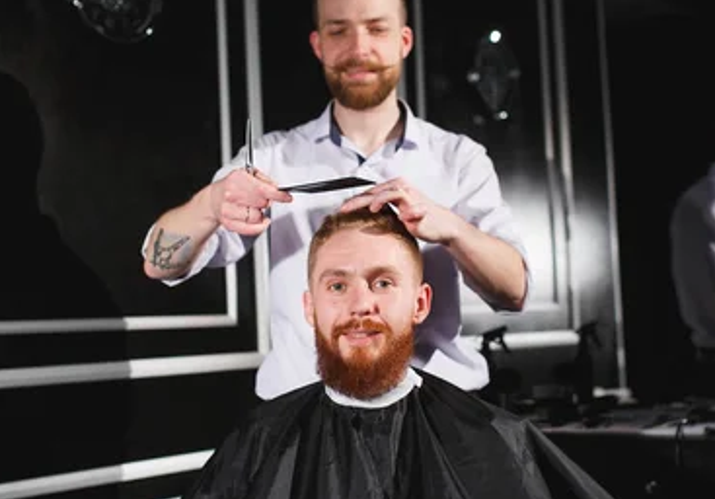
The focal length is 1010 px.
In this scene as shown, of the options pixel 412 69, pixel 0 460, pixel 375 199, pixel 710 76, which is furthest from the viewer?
pixel 710 76

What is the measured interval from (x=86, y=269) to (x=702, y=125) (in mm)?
3901

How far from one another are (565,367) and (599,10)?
4.64ft

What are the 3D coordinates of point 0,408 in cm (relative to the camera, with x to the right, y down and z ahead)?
(-74, 33, 215)

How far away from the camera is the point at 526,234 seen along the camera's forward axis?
11.4ft

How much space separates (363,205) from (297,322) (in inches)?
15.1

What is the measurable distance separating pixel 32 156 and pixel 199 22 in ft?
1.98

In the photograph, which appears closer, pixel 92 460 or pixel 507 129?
pixel 92 460

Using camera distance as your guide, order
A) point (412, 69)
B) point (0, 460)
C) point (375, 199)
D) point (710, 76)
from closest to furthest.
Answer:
point (375, 199) → point (0, 460) → point (412, 69) → point (710, 76)

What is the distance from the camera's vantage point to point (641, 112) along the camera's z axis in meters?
5.55

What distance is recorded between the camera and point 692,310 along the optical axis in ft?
12.0

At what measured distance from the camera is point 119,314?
2.38 meters

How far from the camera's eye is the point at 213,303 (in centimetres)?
259

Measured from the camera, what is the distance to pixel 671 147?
5.40m

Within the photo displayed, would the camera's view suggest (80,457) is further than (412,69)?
No

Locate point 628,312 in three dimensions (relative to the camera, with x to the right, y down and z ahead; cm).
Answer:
(146, 34, 537)

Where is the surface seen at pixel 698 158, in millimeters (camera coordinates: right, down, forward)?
(1811, -482, 5281)

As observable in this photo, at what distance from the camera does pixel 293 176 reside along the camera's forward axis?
76.7 inches

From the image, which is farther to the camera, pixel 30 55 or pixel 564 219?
pixel 564 219

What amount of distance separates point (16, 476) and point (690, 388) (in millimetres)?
2289

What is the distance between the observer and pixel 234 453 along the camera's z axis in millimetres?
1605

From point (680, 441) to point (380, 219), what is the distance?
102 cm

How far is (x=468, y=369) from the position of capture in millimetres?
1904
